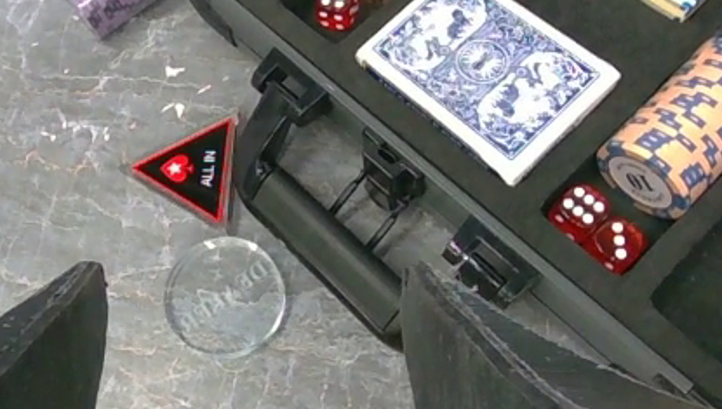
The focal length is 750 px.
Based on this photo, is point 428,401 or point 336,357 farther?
point 336,357

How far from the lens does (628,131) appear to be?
310 millimetres

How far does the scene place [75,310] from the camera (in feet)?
0.382

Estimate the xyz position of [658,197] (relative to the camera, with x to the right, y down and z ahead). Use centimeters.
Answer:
(11.4, -0.3, 31.0)

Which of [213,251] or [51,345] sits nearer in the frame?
[51,345]

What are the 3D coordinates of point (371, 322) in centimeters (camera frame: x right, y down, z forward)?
(0.3, 5.2, 33.3)

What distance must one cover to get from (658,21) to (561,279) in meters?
0.125

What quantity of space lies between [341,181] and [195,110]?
0.090 metres

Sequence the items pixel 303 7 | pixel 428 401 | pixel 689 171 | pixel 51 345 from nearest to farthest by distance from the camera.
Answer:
pixel 51 345 → pixel 428 401 → pixel 689 171 → pixel 303 7

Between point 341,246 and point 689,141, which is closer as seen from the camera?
point 689,141

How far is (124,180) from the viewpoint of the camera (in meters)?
0.383

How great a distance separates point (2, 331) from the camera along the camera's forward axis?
9.8cm

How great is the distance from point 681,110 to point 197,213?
21.7 cm

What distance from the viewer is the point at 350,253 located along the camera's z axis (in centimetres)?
33.8

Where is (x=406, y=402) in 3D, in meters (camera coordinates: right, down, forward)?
(0.019, 0.087, 0.337)

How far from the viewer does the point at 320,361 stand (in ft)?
1.130

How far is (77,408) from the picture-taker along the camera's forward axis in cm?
11.9

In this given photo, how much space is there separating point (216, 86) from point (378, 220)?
0.388 ft

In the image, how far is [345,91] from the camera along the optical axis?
0.335m

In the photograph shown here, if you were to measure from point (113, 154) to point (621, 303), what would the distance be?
0.255 m

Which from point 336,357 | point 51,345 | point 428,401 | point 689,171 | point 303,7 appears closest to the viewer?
point 51,345

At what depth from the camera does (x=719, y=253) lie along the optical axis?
32.6cm
